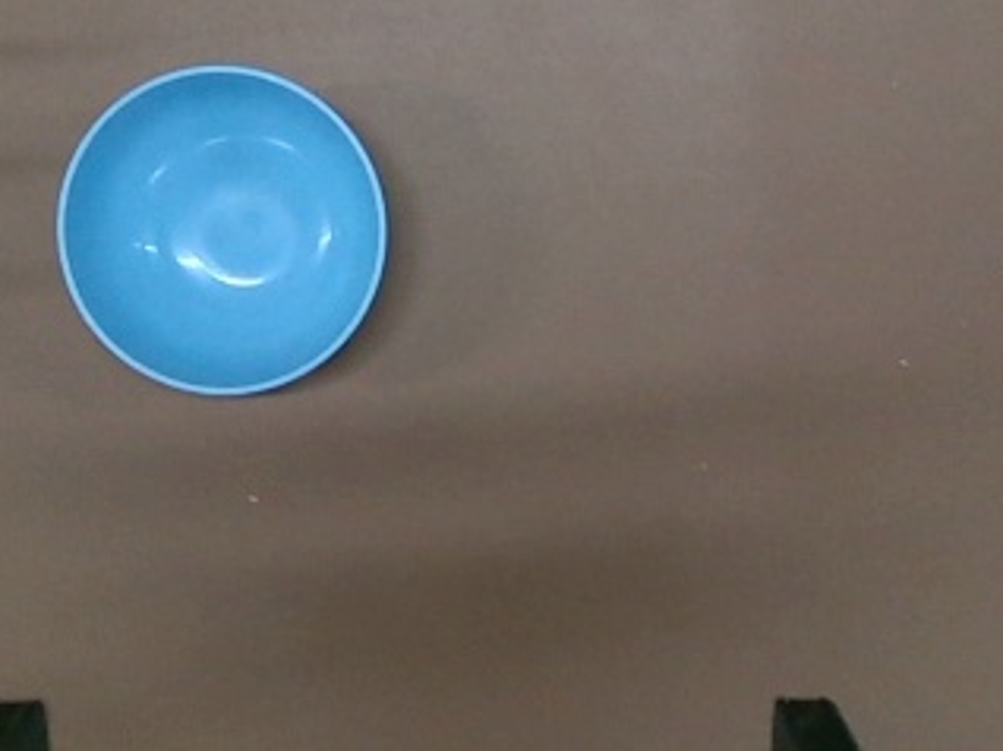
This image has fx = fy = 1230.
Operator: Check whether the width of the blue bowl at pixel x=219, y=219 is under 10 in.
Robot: yes
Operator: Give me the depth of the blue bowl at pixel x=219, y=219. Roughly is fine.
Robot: 21 in
